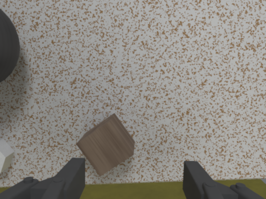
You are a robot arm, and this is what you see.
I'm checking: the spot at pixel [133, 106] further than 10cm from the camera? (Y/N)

Y

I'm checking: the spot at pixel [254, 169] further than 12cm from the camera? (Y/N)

Y

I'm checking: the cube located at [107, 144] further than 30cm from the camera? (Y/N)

N

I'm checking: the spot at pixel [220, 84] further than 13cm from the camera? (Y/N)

Y

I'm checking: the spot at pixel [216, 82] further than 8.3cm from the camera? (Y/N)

Y

